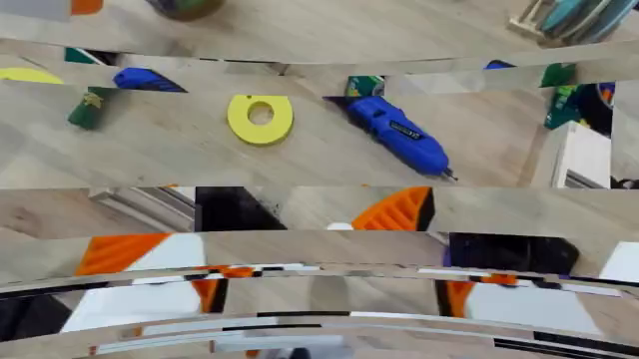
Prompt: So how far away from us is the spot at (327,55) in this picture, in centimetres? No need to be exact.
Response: 56 centimetres

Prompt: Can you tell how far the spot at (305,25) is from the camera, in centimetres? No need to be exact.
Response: 58 centimetres

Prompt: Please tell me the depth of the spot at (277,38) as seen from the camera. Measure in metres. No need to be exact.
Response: 0.57 metres

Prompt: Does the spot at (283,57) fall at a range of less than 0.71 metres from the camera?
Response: Yes

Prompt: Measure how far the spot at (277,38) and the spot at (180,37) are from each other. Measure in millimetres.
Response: 157 millimetres

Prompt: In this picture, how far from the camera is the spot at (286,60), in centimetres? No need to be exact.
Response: 56 centimetres

